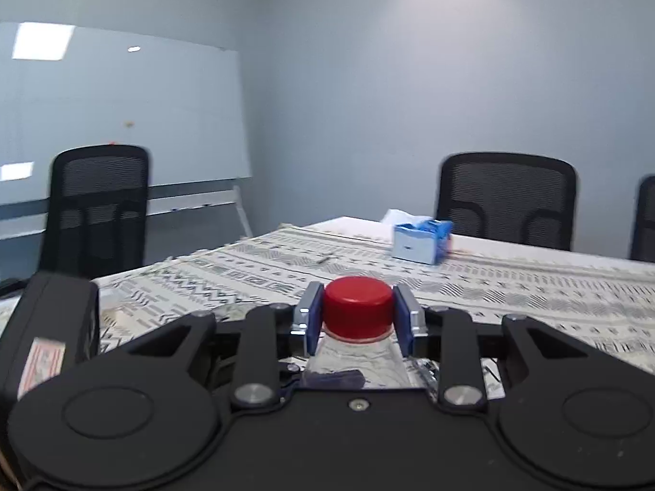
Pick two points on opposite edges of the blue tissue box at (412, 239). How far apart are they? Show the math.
Real span ≈ 12.9 cm
Endpoints: (393, 238), (449, 243)
Apparent span = √((449 - 393)² + (243 - 238)²) = 56 px
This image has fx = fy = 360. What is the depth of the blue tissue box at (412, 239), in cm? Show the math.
Depth = focal length × real span / apparent span = 360 × 12.9 / 56 = 82.9 cm
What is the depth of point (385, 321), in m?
0.124
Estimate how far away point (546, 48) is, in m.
1.454
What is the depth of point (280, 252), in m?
0.794
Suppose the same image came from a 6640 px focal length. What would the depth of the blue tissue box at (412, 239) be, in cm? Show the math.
Depth = focal length × real span / apparent span = 6640 × 12.9 / 56 = 1529.6 cm
